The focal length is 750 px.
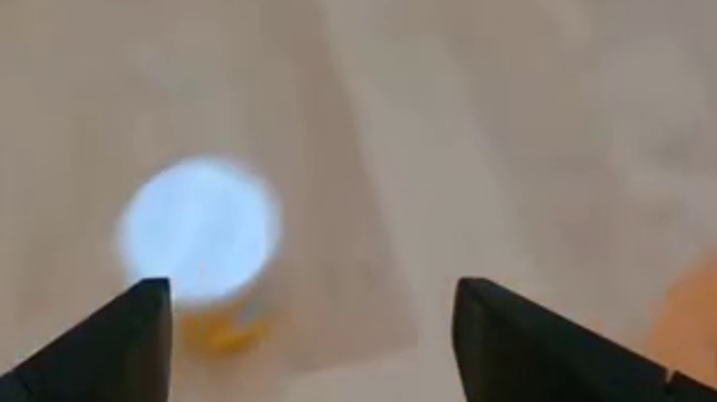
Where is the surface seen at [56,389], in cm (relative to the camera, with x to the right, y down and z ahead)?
(-2.9, 1.8, 6.7)

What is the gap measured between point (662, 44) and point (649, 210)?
0.264ft

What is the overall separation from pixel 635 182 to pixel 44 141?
9.22 inches

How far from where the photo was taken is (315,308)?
26.9 cm

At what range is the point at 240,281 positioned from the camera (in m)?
0.203

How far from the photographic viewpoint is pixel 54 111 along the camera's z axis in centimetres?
30.1

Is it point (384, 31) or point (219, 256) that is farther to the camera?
point (384, 31)

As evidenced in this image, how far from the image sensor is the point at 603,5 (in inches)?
13.47

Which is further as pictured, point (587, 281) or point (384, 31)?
point (384, 31)

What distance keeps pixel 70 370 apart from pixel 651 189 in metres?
0.268

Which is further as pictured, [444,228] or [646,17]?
[646,17]

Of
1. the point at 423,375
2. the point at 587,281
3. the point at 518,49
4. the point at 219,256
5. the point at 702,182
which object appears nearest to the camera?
the point at 219,256

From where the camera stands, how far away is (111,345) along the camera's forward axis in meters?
0.079

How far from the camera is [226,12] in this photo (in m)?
0.330

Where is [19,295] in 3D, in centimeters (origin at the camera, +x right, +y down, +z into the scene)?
(-12.6, 3.5, 26.3)

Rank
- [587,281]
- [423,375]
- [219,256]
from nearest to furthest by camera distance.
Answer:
[219,256], [423,375], [587,281]

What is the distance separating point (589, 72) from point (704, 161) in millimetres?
56

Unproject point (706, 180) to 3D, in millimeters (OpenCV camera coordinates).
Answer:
(129, -8, 304)

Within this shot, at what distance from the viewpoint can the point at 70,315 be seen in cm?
26.1

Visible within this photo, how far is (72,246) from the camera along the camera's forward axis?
27.3 cm

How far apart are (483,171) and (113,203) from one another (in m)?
0.145

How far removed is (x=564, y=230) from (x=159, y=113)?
0.165m

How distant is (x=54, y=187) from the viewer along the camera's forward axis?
284 millimetres
